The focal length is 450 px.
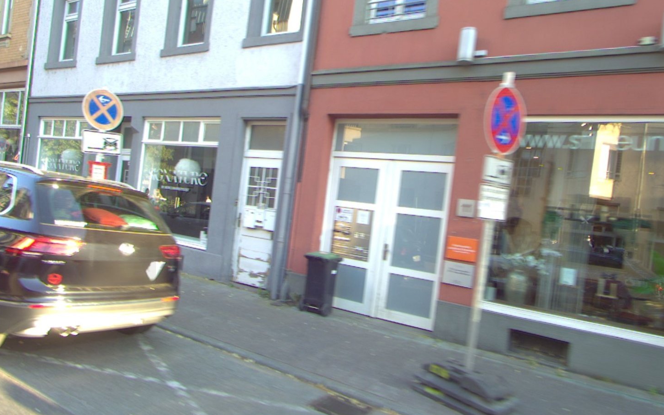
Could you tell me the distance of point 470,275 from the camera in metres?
6.15

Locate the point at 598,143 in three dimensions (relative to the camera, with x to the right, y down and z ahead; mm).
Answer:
(3683, -843, 6335)

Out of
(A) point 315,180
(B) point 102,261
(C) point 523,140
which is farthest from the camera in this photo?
(A) point 315,180

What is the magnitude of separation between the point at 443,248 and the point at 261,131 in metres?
4.17

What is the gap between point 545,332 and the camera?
18.4 ft

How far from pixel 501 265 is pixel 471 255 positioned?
693 millimetres

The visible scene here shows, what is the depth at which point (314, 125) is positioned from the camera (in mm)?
7617

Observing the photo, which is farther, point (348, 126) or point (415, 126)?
point (348, 126)

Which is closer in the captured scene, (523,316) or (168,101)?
(523,316)

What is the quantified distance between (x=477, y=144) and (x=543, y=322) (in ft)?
7.87

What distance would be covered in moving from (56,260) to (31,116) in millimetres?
10975

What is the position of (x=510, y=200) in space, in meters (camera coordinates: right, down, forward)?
(1.66, -0.06, 4.24)

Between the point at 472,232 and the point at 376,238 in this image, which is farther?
the point at 376,238

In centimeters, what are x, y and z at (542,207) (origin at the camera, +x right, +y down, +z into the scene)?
(465, 1, 1005)

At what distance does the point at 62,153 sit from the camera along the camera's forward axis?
1301 centimetres

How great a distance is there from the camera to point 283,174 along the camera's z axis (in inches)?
310

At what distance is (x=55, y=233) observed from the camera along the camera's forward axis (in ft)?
12.0

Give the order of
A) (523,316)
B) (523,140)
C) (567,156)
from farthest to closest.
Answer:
(567,156), (523,316), (523,140)

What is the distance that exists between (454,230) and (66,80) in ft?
34.8

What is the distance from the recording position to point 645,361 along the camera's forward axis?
16.9 feet

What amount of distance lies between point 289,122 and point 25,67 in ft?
30.7

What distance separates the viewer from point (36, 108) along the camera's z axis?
12.3m

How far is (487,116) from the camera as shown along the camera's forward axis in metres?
3.78
